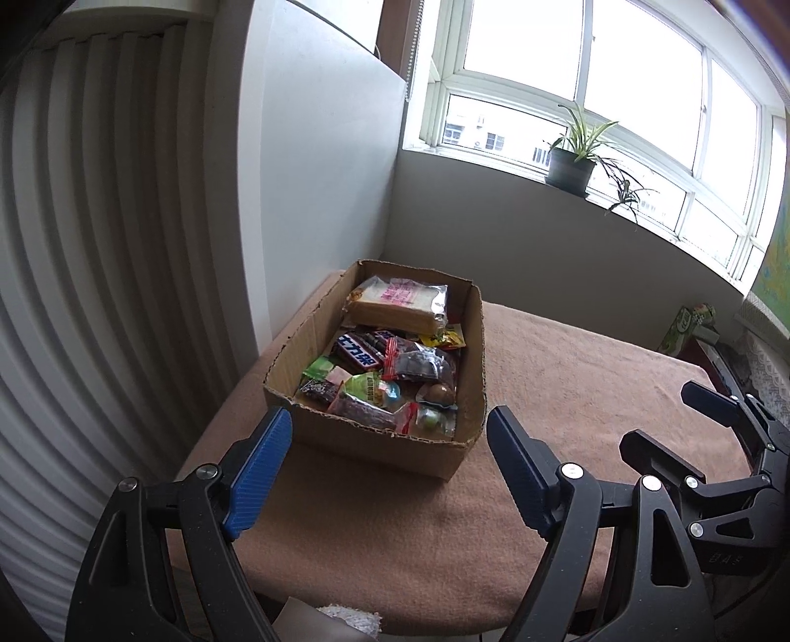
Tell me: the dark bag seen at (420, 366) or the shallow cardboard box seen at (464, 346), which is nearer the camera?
the dark bag
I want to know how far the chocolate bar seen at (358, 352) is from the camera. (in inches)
About 12.5 inches.
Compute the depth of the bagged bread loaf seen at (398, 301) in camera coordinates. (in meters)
That's 0.346 meters.
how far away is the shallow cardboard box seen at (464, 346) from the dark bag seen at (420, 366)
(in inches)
It comes to 3.1 inches.
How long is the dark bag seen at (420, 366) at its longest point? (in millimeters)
My estimate is 68 millimeters.
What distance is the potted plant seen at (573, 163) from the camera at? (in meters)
Approximately 0.639 meters.
